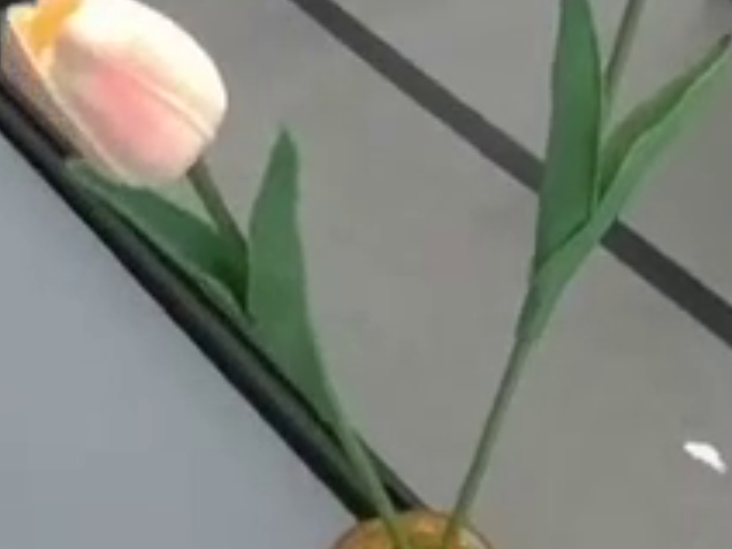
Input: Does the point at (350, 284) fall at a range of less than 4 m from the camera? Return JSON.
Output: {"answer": true}
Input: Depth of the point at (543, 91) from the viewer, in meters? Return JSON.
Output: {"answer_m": 2.184}
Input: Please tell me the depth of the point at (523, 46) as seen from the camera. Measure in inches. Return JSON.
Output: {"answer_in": 89.2}
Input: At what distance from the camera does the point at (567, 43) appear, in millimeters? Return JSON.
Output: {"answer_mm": 329}
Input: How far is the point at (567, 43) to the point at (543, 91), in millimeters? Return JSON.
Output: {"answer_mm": 1890}
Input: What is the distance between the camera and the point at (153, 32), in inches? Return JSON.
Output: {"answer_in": 8.6}
